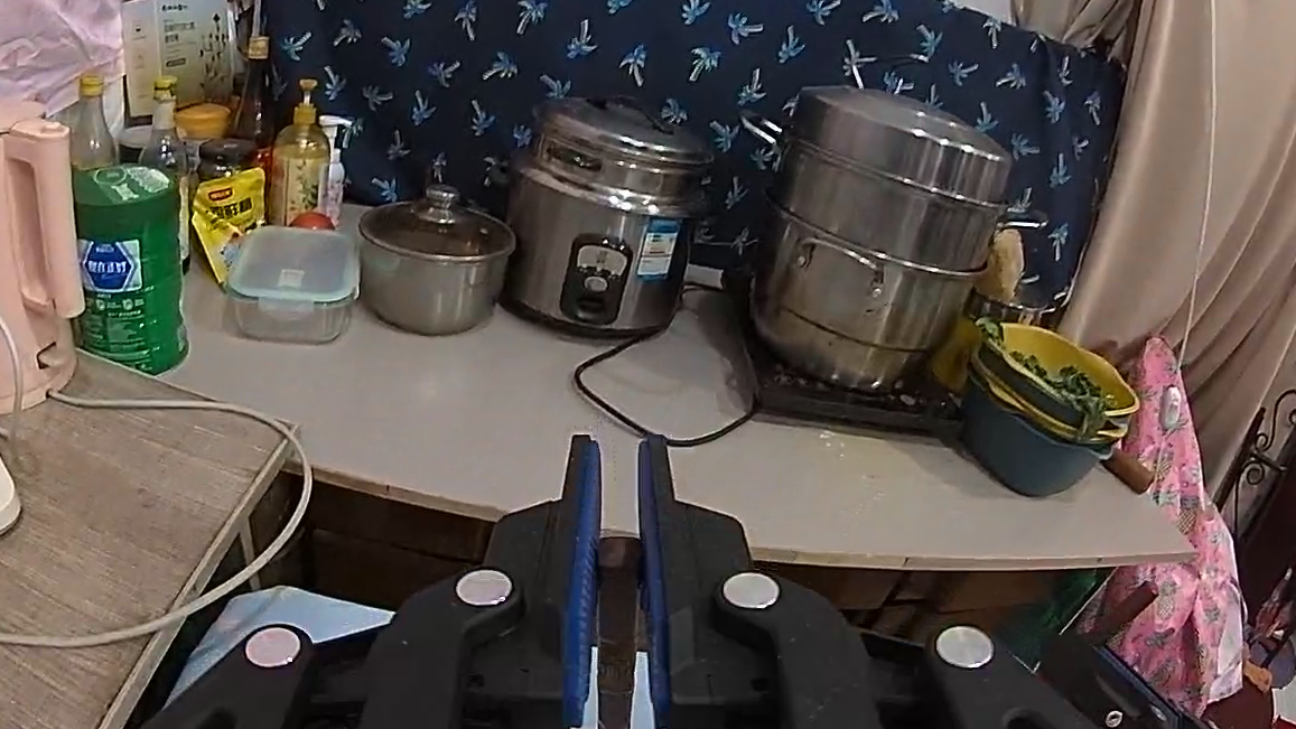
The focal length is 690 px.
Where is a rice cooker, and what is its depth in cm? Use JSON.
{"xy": [606, 192], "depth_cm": 78.5}
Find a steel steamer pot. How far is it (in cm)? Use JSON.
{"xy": [886, 207], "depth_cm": 69.0}
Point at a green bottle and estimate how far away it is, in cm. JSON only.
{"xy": [127, 207], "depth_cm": 49.4}
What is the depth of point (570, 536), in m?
0.09
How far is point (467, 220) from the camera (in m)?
0.80
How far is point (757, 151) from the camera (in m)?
1.05
